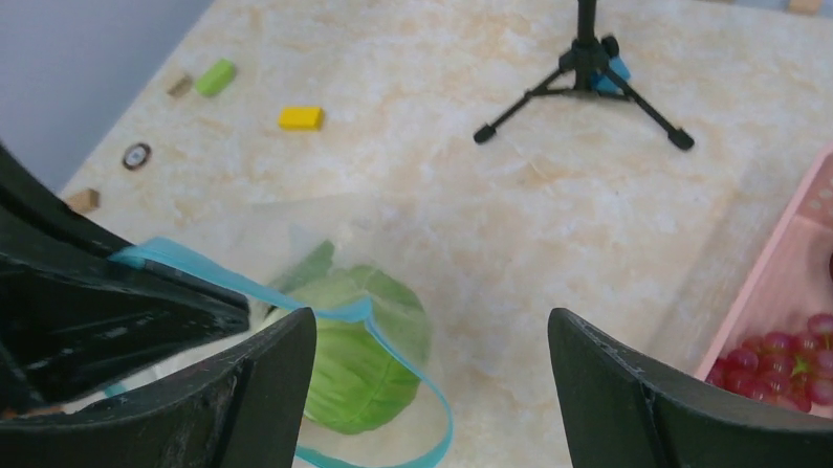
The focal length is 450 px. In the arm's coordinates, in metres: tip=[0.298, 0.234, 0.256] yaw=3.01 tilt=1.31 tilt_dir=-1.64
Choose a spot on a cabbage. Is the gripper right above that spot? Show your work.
Cabbage: at (362, 387)
Spot straight below the gripper: (503, 403)
Error right in the image ≈ -0.059 m
Error up in the image ≈ -0.009 m, after correcting for the viewing angle (in raw pixels, the point is above the landing spot)
Image right, in the arm's axes = (cos(yaw), sin(yaw)) = (cos(3.01), sin(3.01)) = (-0.991, 0.131)
Image up, in the arm's axes = (-sin(yaw), cos(yaw)) = (-0.131, -0.991)
Move = error right × image right + error up × image up = -0.059 × (-0.991, 0.131) + (-0.009) × (-0.131, -0.991) = (0.060, 0.001) m
New position = tip + move = (0.298, 0.234) + (0.060, 0.001) = (0.358, 0.235) m
Length of the move = √(0.060² + 0.001²) = 0.060 m
Lined up (within 0.02 m)? 0.060 ≥ 0.02, so no
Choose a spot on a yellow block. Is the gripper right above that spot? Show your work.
Yellow block: at (301, 117)
Spot straight below the gripper: (503, 403)
Error right in the image ≈ -0.213 m
Error up in the image ≈ 0.313 m
Image right, in the arm's axes = (cos(yaw), sin(yaw)) = (cos(3.01), sin(3.01)) = (-0.991, 0.131)
Image up, in the arm's axes = (-sin(yaw), cos(yaw)) = (-0.131, -0.991)
Move = error right × image right + error up × image up = -0.213 × (-0.991, 0.131) + 0.313 × (-0.131, -0.991) = (0.170, -0.338) m
New position = tip + move = (0.298, 0.234) + (0.170, -0.338) = (0.468, -0.104) m
Length of the move = √(0.170² + (-0.338)²) = 0.378 m
Lined up (within 0.02 m)? 0.378 ≥ 0.02, so no
